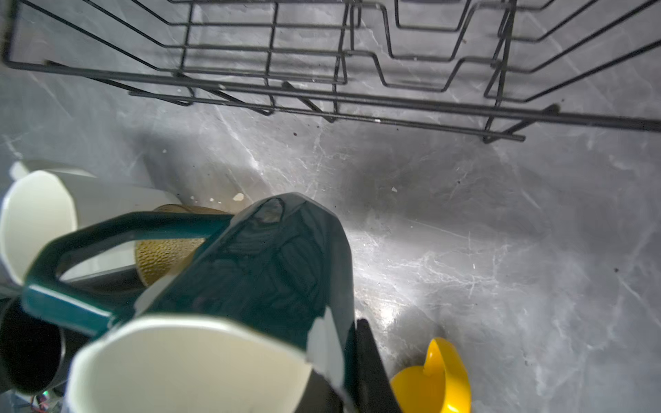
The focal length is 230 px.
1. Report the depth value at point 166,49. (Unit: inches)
11.5 in.
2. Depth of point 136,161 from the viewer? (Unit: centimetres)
29.8 cm.
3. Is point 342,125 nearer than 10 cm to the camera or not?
Nope.
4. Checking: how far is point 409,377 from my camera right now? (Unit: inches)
8.0 in.
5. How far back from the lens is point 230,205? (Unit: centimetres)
26.9 cm.
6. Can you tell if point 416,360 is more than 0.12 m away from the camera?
Yep.
